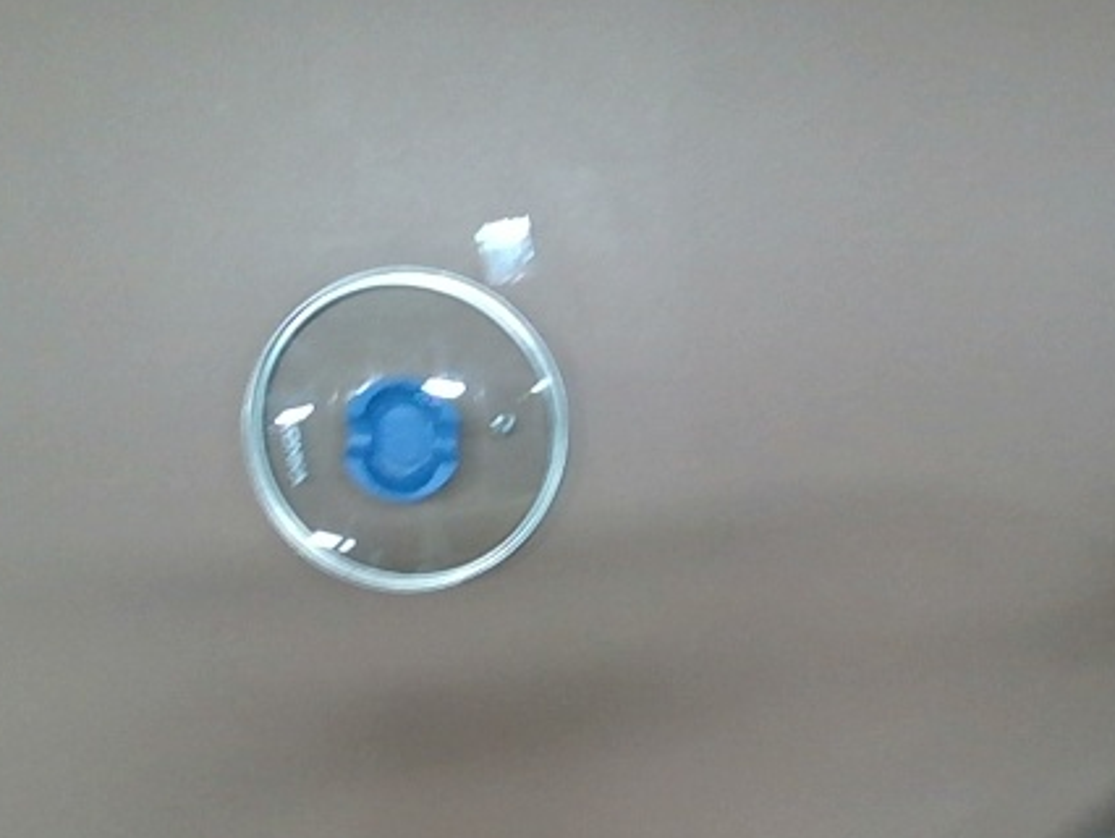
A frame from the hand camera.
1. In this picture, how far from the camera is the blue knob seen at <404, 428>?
Somewhere near 49.7 cm.
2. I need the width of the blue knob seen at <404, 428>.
Something like 5.4 cm.
